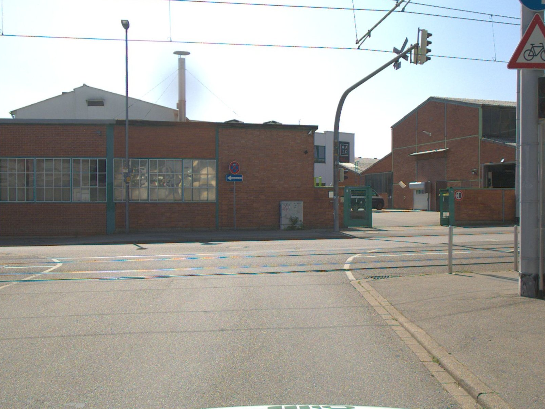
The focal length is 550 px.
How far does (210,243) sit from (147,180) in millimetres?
8839

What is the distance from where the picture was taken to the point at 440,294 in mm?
7965

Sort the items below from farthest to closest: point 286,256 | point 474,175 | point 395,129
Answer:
point 395,129
point 474,175
point 286,256

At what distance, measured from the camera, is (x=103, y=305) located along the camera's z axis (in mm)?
7434

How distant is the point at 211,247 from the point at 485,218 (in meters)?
20.3

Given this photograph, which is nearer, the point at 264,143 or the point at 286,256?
the point at 286,256

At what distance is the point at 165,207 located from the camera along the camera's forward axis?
26711mm

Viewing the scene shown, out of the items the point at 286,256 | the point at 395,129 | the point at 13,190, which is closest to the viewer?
the point at 286,256

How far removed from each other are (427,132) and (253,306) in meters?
40.2

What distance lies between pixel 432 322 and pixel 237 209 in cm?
2133

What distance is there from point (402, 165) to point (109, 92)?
25.3 m

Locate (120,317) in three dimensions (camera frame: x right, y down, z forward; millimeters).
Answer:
(-1823, 1296, 6639)

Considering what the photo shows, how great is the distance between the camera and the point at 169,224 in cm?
2673

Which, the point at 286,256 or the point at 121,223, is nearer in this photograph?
the point at 286,256

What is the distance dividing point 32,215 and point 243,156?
10.3m

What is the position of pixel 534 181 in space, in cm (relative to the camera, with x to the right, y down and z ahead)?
(1633, -138, 3402)

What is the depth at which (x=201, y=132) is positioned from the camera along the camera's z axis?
27.0 m

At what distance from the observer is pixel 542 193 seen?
3280 cm

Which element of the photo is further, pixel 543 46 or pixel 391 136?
pixel 391 136

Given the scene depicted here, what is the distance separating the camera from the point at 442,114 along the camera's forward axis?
1694 inches

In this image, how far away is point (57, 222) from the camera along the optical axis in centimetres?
2602

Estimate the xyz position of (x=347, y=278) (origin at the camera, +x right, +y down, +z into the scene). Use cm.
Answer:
(138, 129, 1007)

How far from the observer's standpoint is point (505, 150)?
3656 centimetres
